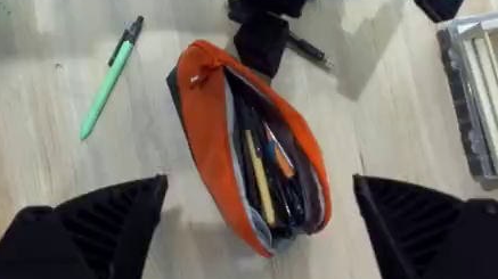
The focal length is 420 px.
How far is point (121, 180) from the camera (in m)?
0.443
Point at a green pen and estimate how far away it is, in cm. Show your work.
Location: (121, 55)
Endpoints: (81, 139), (138, 17)
Apparent span = √((138 − 81)² + (139 − 17)²) = 135 px
Real span ≈ 14.7 cm
Depth = focal length × real span ÷ apparent span = 420 × 14.7 ÷ 135 = 45.7 cm
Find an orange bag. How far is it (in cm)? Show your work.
Location: (210, 78)
Endpoints: (198, 41), (297, 234)
Apparent span = √((297 − 198)² + (234 − 41)²) = 217 px
Real span ≈ 21.5 cm
Depth = focal length × real span ÷ apparent span = 420 × 21.5 ÷ 217 = 41.6 cm
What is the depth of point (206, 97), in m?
0.403
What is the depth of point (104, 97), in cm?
44.5
